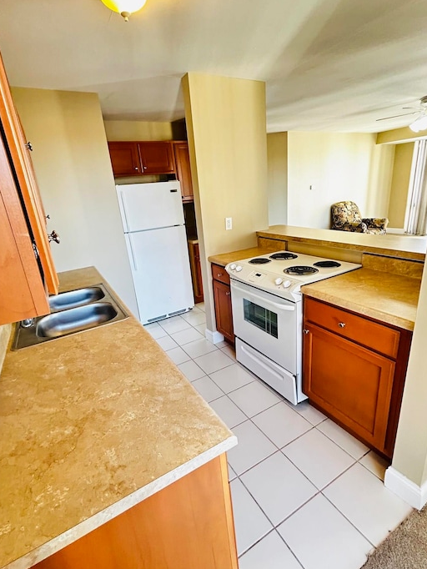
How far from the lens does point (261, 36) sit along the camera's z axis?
5.75 feet

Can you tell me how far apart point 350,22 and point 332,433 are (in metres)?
2.40

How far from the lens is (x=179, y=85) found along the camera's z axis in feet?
8.05

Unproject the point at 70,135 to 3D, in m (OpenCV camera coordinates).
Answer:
(-1.23, -1.28, 2.54)

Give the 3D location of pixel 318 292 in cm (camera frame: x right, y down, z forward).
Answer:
(59, 5, 163)

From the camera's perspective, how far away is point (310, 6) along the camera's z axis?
1.48 m

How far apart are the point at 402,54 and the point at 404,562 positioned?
3128mm

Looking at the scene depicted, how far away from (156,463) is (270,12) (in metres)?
2.05

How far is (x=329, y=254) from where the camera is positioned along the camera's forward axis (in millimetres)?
2257

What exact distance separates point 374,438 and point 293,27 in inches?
91.7

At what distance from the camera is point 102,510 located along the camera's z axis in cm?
59

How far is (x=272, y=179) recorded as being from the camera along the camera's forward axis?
5.66m

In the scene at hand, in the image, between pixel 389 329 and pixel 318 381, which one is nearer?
pixel 389 329

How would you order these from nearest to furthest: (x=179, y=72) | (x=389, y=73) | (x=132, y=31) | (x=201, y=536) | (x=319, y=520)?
(x=201, y=536)
(x=319, y=520)
(x=132, y=31)
(x=179, y=72)
(x=389, y=73)

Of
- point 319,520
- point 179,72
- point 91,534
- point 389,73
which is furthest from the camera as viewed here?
point 389,73

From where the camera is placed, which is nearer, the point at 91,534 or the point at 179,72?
the point at 91,534

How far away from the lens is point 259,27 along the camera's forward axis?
165cm

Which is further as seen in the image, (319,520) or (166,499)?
(319,520)

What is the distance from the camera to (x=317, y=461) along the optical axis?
1603 mm

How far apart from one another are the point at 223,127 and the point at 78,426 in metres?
2.41

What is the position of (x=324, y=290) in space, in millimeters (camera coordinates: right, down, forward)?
(622, 36, 1636)

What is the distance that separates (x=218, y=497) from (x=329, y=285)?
1.27 meters

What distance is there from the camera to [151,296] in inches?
134
